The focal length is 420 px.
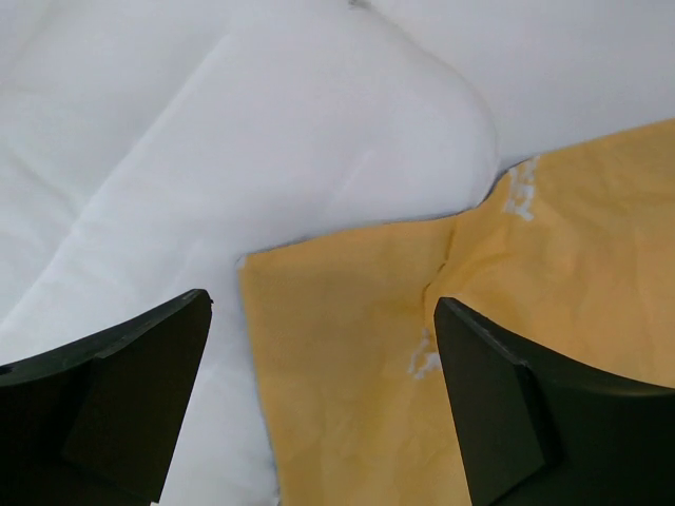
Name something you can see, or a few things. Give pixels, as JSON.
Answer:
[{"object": "pillow", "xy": [264, 127]}]

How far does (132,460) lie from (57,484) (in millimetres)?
24

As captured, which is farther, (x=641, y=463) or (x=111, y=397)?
(x=111, y=397)

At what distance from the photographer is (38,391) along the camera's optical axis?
0.07 metres

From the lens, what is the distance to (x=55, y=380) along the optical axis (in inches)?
2.84

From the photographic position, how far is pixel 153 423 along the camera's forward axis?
10.8 cm

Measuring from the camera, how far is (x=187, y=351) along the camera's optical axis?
0.434 feet

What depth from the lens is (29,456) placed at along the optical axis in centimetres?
6.6

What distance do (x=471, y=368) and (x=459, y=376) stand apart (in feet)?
0.05

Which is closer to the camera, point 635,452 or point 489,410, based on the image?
point 635,452

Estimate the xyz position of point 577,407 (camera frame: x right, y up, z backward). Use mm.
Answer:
(36, -23, -61)

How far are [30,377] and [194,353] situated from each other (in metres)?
0.07

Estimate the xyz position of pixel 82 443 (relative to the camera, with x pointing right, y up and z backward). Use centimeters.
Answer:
(-4.8, -3.6, -7.9)

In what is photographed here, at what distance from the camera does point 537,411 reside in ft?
0.24

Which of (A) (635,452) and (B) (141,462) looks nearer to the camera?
(A) (635,452)

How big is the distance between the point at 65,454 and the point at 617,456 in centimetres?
9.0

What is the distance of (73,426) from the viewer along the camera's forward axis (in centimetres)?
7.6

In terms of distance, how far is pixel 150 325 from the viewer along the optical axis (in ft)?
0.35
